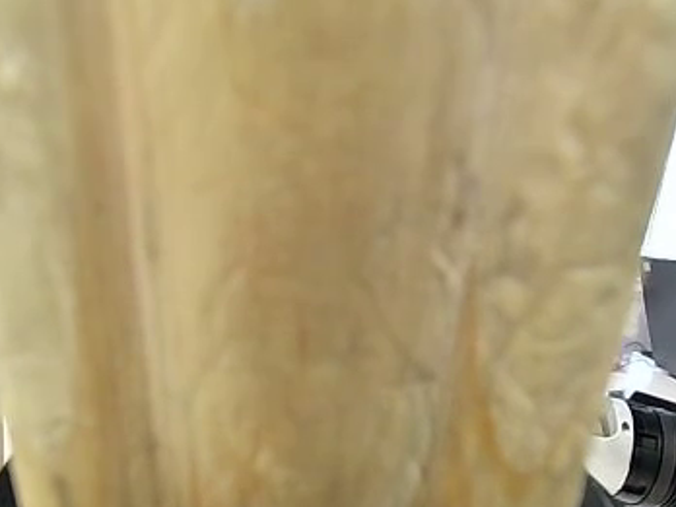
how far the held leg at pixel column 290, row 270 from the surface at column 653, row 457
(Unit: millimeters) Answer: 368
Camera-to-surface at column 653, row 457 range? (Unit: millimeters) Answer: 340
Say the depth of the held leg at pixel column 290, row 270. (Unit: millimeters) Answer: 46
